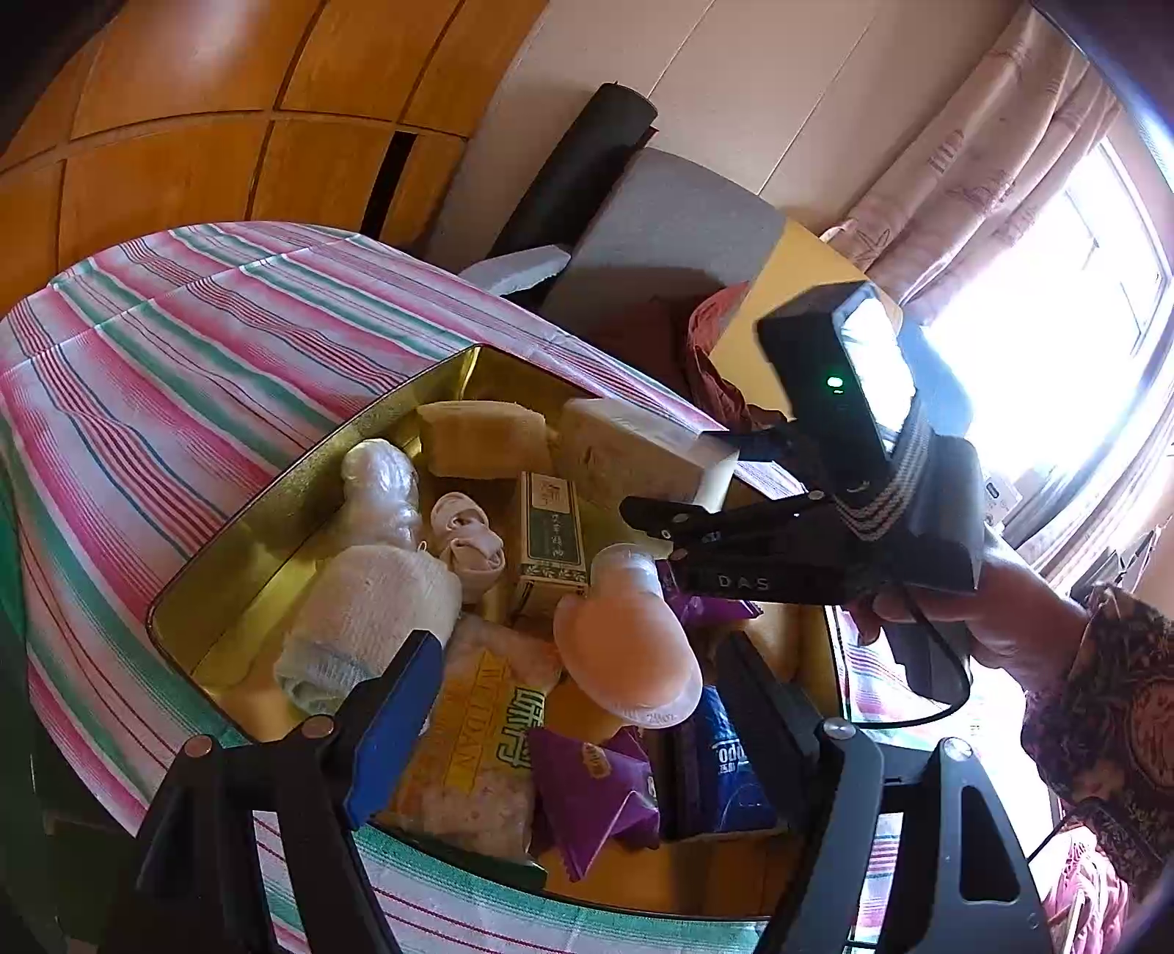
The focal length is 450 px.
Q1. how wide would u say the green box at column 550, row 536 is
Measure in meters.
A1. ~0.032 meters

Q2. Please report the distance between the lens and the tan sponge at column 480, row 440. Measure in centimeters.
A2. ~22.6 centimeters

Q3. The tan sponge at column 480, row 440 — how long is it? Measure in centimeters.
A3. ~7.0 centimeters

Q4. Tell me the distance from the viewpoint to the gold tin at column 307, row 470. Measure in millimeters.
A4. ~160 millimeters

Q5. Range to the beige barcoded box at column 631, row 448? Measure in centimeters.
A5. ~23.2 centimeters

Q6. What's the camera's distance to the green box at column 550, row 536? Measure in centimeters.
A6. ~21.1 centimeters

